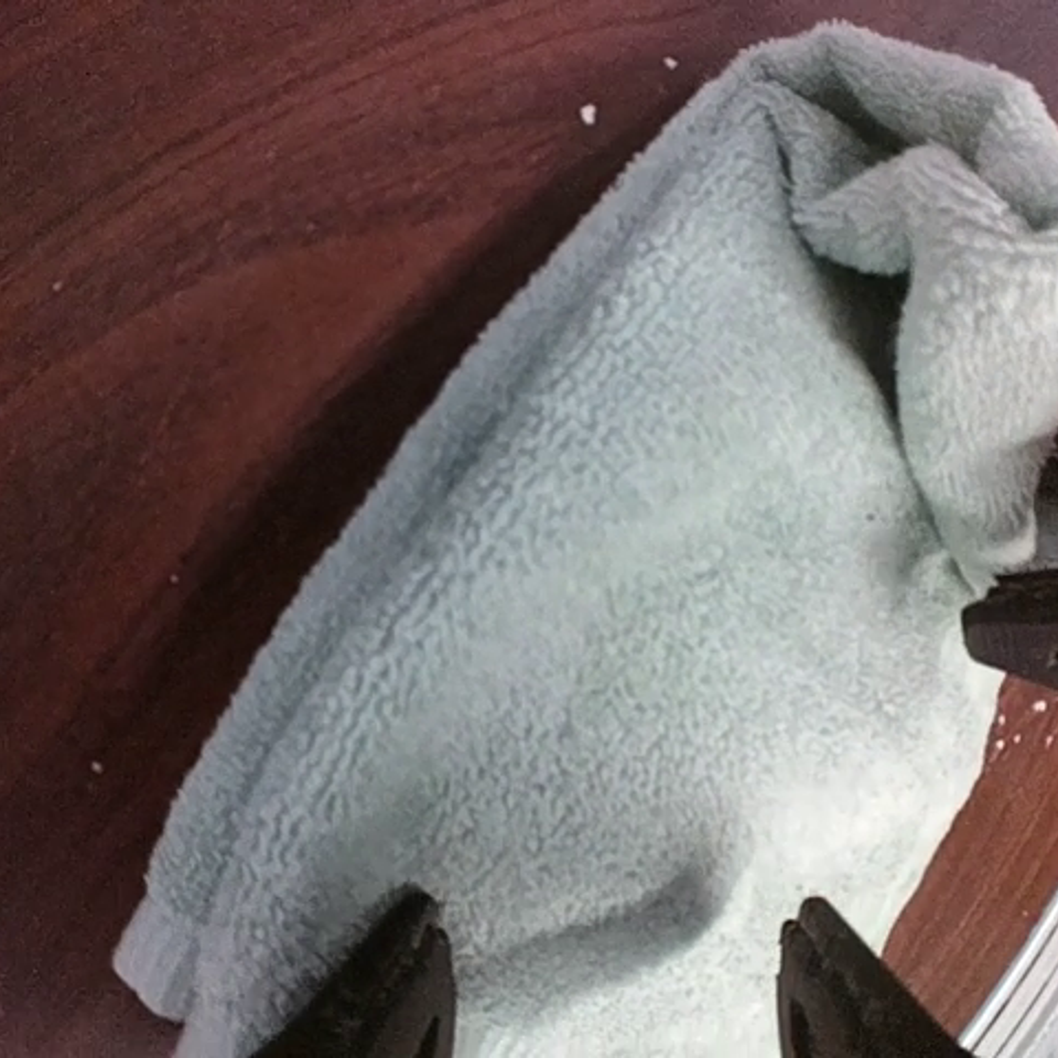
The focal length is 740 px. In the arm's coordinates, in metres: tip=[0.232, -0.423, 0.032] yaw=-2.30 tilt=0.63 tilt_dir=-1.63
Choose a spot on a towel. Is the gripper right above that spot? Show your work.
Towel: at (624, 684)
Going straight down, the gripper lands at: (603, 925)
Error right in the image ≈ 0.003 m
Error up in the image ≈ 0.036 m
Image right, in the arm's axes = (cos(yaw), sin(yaw)) = (cos(-2.30), sin(-2.30)) = (-0.666, -0.746)
Image up, in the arm's axes = (-sin(yaw), cos(yaw)) = (0.746, -0.666)
Move = error right × image right + error up × image up = 0.003 × (-0.666, -0.746) + 0.036 × (0.746, -0.666) = (0.025, -0.026) m
New position = tip + move = (0.232, -0.423) + (0.025, -0.026) = (0.257, -0.449) m
Length of the move = √(0.025² + (-0.026)²) = 0.036 m
Lined up (within 0.02 m)? 0.036 ≥ 0.02, so no
